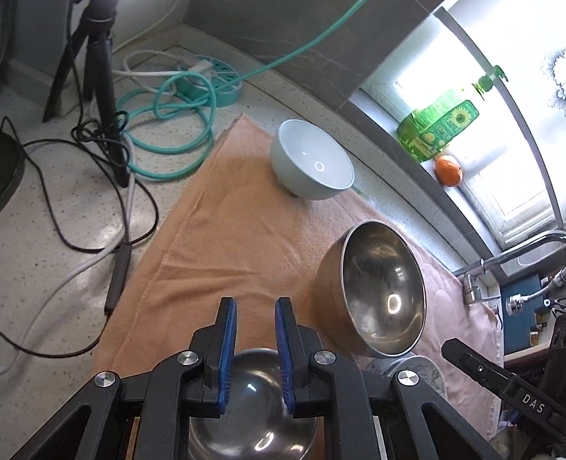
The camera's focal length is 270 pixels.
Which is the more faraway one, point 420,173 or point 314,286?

point 420,173

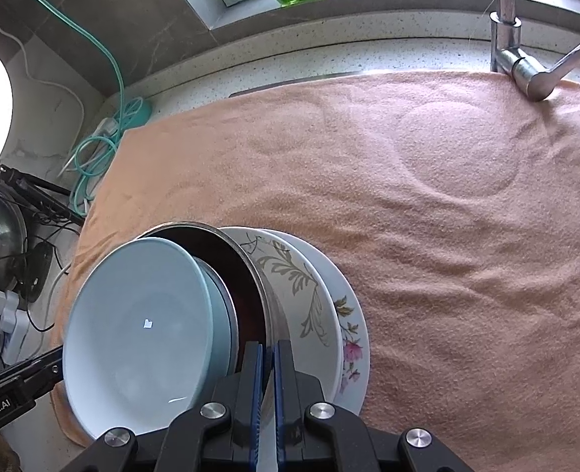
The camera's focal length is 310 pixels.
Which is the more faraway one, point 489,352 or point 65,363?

point 489,352

